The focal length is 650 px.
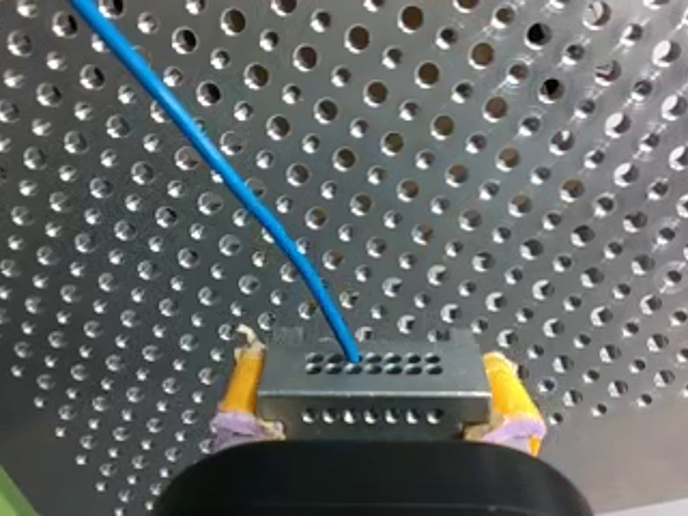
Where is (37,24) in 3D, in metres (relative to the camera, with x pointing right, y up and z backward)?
(-0.113, 0.086, -0.246)

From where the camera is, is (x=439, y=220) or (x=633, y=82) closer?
(x=633, y=82)

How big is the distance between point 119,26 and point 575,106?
0.169 meters

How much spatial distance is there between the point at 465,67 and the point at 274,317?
0.446 feet

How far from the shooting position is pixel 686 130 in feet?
0.774

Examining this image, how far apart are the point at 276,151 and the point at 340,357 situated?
6.00 inches

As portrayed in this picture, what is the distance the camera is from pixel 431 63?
9.32 inches

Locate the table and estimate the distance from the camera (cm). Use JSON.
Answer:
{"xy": [605, 162], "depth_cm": 24.5}

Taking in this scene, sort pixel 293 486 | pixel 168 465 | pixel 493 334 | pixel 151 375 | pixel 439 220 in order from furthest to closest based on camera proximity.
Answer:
1. pixel 168 465
2. pixel 151 375
3. pixel 493 334
4. pixel 439 220
5. pixel 293 486

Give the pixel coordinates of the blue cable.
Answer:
(233,175)

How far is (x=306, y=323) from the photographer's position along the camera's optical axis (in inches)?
11.51

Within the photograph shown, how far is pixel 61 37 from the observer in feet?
0.811

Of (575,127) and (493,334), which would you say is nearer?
(575,127)

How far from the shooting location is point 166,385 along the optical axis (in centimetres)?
31.9

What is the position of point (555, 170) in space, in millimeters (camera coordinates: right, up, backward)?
(82, 33, -248)

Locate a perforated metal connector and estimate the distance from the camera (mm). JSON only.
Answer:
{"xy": [375, 377], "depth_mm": 114}

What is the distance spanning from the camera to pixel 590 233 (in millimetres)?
259

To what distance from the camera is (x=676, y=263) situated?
26.0cm

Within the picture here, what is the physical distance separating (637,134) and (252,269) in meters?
0.163

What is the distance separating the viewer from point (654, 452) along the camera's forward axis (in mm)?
304
